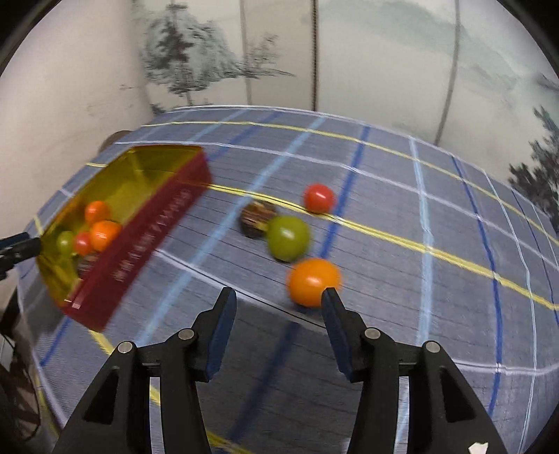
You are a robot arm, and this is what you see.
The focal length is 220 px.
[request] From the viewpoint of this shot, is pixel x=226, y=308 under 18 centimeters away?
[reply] yes
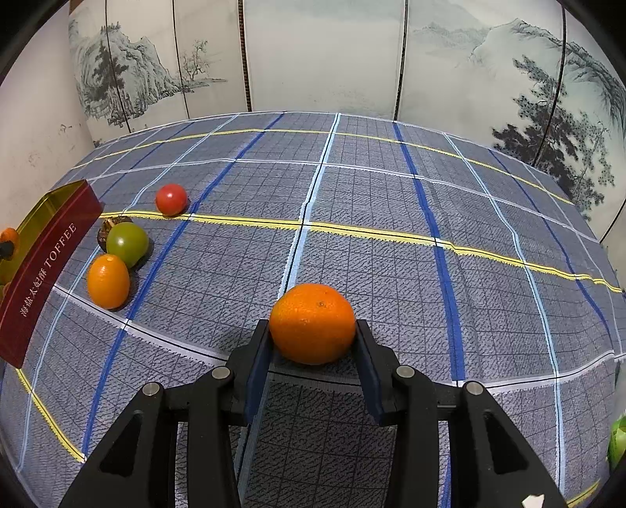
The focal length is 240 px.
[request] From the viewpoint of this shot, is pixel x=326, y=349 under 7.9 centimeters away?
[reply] no
